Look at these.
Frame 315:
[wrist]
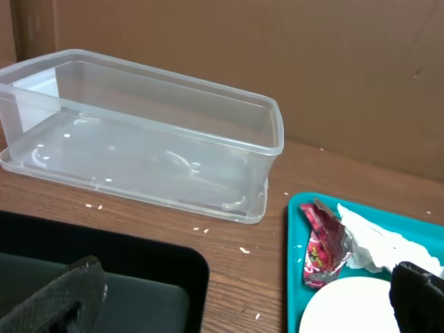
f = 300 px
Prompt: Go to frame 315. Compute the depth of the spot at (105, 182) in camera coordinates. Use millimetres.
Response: I'd say 371 mm.

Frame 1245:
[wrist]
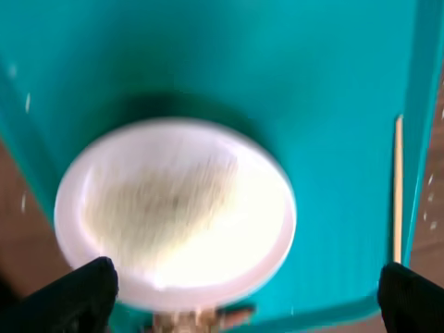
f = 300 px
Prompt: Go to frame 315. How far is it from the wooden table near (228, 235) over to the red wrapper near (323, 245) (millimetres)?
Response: Somewhere around 108 mm.

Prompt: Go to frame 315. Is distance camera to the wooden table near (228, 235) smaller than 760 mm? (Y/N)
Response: Y

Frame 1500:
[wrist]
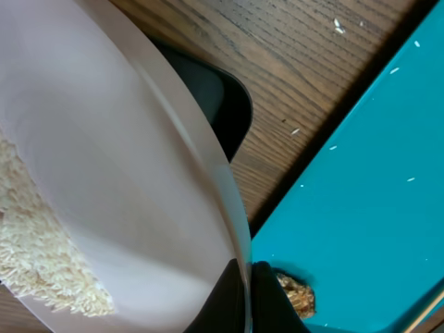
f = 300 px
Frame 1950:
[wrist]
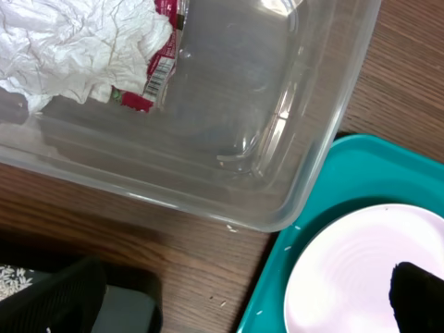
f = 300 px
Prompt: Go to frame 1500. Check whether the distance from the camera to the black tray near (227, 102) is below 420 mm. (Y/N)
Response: Y

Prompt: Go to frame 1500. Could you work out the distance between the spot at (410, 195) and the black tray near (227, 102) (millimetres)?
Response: Looks like 204 mm.

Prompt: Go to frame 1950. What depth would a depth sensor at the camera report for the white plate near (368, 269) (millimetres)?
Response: Depth: 281 mm.

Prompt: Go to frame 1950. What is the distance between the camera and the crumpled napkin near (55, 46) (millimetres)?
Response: Somewhere near 203 mm.

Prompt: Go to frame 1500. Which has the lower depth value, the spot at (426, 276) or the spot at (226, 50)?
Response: It looks like the spot at (226, 50) is nearer.

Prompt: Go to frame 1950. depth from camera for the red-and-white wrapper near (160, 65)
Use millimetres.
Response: Its depth is about 215 mm.

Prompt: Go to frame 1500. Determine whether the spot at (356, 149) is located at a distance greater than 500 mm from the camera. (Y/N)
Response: N

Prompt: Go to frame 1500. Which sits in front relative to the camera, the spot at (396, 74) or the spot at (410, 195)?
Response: The spot at (396, 74) is closest.

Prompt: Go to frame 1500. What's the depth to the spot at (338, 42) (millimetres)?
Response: Estimated at 196 mm.

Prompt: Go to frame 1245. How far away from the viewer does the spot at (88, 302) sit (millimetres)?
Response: Somewhere near 82 mm.

